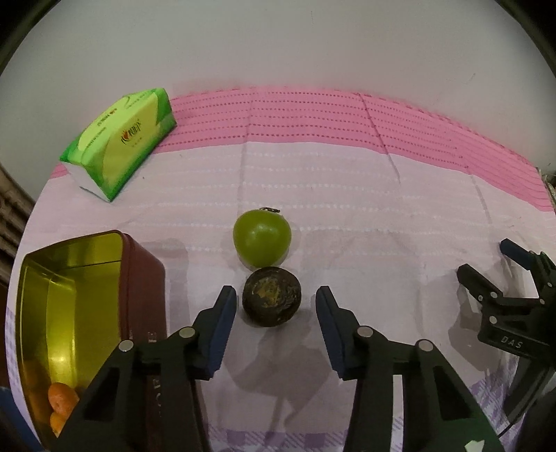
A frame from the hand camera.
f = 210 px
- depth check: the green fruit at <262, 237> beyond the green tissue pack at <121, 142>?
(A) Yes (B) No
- (B)
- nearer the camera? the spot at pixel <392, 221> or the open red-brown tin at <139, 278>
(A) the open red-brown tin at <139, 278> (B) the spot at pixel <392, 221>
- (A)
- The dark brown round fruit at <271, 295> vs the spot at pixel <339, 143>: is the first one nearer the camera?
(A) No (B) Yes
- (B)
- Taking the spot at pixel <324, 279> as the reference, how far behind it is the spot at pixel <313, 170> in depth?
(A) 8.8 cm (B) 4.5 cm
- (B)
